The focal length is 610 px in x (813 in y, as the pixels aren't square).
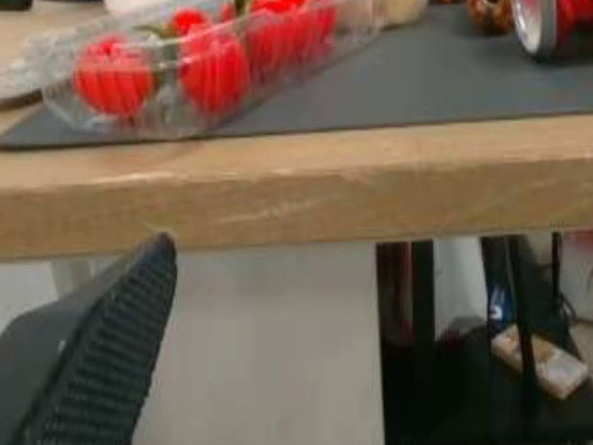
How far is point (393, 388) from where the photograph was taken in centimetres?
119.0

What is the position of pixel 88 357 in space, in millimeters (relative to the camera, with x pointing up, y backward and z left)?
(-14, -89, 29)

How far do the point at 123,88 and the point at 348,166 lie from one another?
0.092 metres

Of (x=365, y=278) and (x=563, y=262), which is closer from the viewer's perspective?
(x=365, y=278)

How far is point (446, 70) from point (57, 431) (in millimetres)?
248

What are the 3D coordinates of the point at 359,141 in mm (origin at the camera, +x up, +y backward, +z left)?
(23, -228, -25)

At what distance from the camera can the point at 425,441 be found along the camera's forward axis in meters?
1.082

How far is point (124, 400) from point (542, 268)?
1.525 meters

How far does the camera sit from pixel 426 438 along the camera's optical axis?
42.67 inches

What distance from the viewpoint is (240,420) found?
103.8 cm

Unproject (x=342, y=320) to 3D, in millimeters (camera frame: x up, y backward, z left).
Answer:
(-117, -966, -76)

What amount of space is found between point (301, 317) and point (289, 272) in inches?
2.45

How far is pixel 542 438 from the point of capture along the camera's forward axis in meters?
1.057

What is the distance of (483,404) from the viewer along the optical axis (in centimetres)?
112.7

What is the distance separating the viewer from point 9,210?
228mm

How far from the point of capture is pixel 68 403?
3.31 inches

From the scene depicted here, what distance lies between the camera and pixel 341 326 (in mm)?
969

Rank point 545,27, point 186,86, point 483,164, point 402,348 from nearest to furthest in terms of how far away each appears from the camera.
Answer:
point 483,164, point 186,86, point 545,27, point 402,348

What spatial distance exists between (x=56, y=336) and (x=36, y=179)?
15.6 centimetres

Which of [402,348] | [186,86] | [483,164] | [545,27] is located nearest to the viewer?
[483,164]

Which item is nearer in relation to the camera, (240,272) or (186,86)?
(186,86)

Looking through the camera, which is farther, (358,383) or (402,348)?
(402,348)
